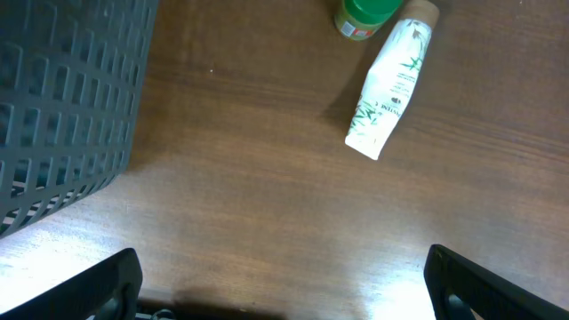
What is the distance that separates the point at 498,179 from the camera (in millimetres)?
435

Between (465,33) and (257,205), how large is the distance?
39.9cm

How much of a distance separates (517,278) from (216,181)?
487mm

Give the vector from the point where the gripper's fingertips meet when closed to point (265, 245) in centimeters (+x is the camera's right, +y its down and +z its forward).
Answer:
(-2.9, 9.1, 33.0)

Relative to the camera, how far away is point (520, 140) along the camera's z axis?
0.433m

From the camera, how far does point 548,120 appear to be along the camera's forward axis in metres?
0.434

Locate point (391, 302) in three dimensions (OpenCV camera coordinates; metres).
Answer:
(0.161, 0.217, 0.438)

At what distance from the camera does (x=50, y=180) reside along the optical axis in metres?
0.238

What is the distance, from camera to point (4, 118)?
18.1 cm

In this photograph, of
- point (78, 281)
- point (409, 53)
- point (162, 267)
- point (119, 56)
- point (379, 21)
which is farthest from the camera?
point (162, 267)

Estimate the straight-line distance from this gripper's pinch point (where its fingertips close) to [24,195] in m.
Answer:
0.225

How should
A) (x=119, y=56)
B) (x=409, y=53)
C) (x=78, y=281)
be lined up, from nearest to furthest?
(x=78, y=281), (x=119, y=56), (x=409, y=53)

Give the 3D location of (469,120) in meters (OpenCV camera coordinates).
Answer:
(0.275, -0.060, 0.429)

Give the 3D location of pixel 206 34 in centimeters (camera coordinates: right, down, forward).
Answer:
(-11.3, -18.0, 40.8)

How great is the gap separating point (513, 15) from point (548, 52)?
0.077 metres

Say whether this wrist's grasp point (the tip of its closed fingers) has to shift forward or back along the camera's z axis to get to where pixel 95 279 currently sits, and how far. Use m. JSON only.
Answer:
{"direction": "back", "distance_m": 0.022}

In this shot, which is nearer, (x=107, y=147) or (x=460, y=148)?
(x=107, y=147)

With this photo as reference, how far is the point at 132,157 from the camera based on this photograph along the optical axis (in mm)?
412

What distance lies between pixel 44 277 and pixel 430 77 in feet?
2.079

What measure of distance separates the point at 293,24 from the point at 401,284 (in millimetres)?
418

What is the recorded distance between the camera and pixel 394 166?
0.428 meters

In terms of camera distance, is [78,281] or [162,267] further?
[162,267]

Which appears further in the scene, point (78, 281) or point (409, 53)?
point (409, 53)

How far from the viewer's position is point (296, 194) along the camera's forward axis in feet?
1.390

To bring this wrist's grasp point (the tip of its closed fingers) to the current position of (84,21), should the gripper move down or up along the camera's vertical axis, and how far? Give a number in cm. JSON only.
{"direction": "up", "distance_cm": 15.1}

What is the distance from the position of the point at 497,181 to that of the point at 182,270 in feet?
1.611

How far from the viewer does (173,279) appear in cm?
42.2
